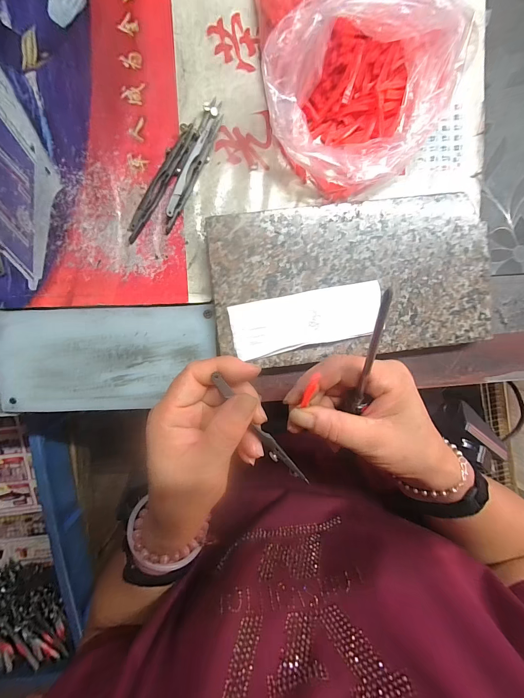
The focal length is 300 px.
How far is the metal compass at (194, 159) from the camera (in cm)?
26.2
